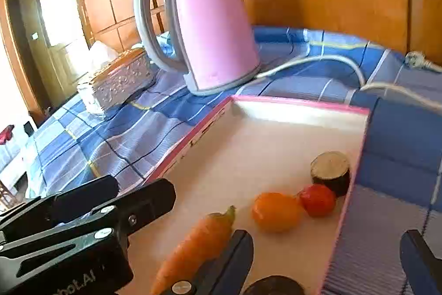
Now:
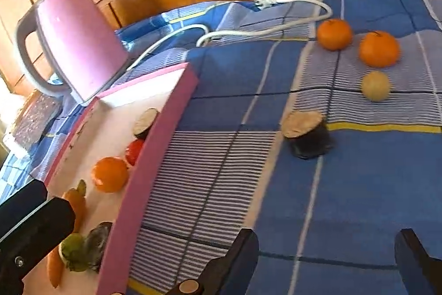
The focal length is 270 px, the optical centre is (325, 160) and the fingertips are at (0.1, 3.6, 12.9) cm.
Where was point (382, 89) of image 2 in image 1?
out of view
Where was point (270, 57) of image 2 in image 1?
out of view
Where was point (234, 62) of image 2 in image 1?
[405, 126]
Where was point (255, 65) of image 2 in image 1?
[429, 139]
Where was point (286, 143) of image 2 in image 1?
out of view
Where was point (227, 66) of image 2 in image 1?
[398, 128]
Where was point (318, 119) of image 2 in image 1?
out of view
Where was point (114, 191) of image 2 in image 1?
[275, 233]
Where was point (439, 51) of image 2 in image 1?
out of view
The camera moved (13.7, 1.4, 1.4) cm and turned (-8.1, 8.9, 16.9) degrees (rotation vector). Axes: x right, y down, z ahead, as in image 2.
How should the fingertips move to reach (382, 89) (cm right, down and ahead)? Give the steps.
Match in image 1: out of view, so can't triangulate
Estimated depth ≈ 21.6 cm
Right of the camera ≈ 4.7 cm
Down from the camera ≈ -5.9 cm
From the fingertips = (right, down, depth) − fingertips = (4.7, -5.9, 21.6) − (0.1, 3.6, 12.9) = (4.6, -9.5, 8.7) cm
Between the fingers? no
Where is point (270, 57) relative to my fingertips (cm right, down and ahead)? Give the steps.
Match in image 1: out of view, so can't triangulate
Estimated depth ≈ 29.0 cm
Right of the camera ≈ -6.3 cm
Down from the camera ≈ -11.9 cm
From the fingertips = (right, down, depth) − fingertips = (-6.3, -11.9, 29.0) − (0.1, 3.6, 12.9) = (-6.4, -15.5, 16.1) cm
Between the fingers? no
